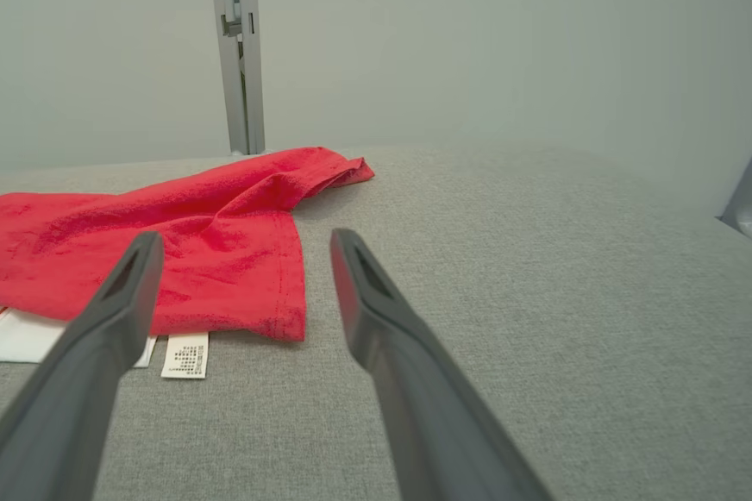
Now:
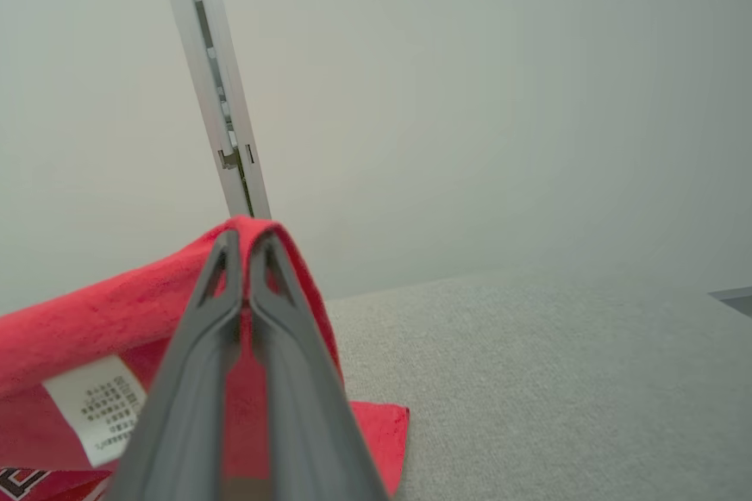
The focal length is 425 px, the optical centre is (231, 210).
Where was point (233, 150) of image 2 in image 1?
[235, 19]
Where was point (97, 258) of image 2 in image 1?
[88, 112]
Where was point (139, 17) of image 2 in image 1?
out of view
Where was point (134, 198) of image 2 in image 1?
[131, 54]
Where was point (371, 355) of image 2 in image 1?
hidden
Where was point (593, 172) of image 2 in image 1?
[559, 86]
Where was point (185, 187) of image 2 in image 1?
[183, 49]
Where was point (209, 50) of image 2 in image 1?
out of view
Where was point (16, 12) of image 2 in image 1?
out of view
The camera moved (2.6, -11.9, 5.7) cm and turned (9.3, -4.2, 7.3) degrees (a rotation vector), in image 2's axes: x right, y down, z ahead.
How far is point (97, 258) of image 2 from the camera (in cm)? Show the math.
Same point in image 1: (88, 112)
Lens distortion: small
With the camera's turn undone = (88, 112) rotated by (-9.3, 4.2, -7.3) degrees = (118, 200)
Parallax in y = 200 − 258 = -58 px
Pixels from centre = 200 − 210 = -10 px
Depth = (focal length × move down − pixels from centre × move ahead) ÷ parallax = (425 × (-11.9) − (-10) × 5.7) ÷ (-58) = (-5057.5 − (-57)) ÷ (-58) = -5000.5 ÷ (-58) = 86.2 cm
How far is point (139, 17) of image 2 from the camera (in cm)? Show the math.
Same point in image 1: out of view, so can't triangulate
Depth by eye ≈ 68.9 cm
